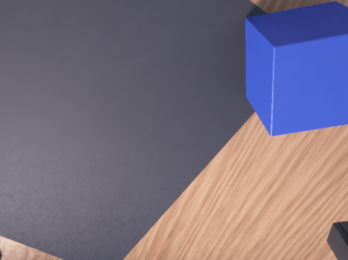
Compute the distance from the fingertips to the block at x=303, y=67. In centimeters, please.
around 13.5 cm
